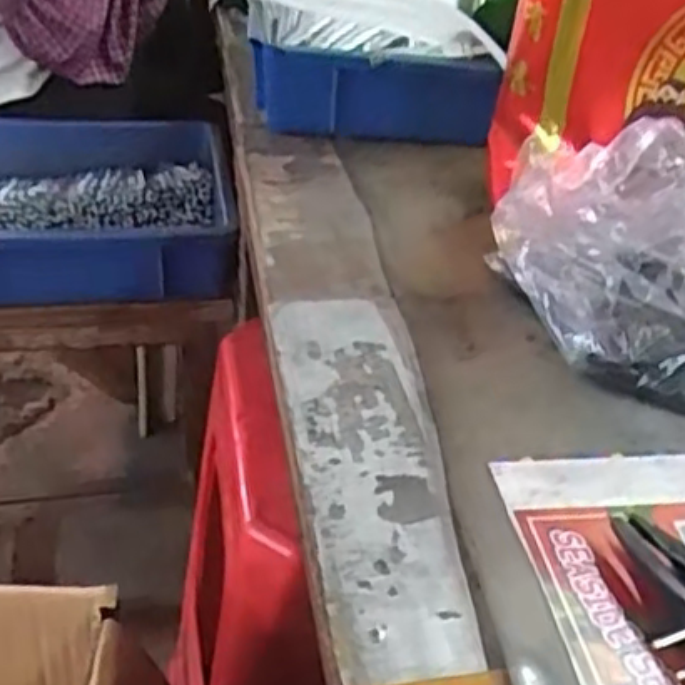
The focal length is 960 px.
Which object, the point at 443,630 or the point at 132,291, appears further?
the point at 132,291

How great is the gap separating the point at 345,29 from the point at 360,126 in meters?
0.080

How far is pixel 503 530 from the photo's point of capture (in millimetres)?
417

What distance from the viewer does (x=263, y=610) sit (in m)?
0.620

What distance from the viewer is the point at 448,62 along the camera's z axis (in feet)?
2.563

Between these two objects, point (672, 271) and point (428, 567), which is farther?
point (672, 271)

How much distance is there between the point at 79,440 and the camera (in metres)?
1.541

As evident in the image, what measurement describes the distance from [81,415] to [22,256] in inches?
30.26

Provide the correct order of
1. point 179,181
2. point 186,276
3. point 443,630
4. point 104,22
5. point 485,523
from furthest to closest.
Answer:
point 104,22 → point 179,181 → point 186,276 → point 485,523 → point 443,630

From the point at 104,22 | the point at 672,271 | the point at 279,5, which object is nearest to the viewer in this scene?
the point at 672,271

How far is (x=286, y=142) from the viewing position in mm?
832

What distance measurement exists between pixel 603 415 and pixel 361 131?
0.421 metres

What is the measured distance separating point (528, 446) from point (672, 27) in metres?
0.258

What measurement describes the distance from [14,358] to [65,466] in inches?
12.02

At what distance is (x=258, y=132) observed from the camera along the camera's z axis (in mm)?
846

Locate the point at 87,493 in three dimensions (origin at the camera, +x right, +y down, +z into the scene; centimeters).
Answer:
(-35.0, 20.9, 134.5)

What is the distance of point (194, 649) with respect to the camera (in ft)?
2.945

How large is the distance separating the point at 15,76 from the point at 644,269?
1078 mm

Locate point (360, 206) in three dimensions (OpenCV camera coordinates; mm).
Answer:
(13, -99, 694)

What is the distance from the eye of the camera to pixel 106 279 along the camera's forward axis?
88.9cm

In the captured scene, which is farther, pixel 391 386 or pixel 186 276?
pixel 186 276

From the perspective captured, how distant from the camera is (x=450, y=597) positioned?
1.265 feet

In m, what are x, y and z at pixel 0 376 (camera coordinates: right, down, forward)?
(-0.580, 0.059, 1.672)
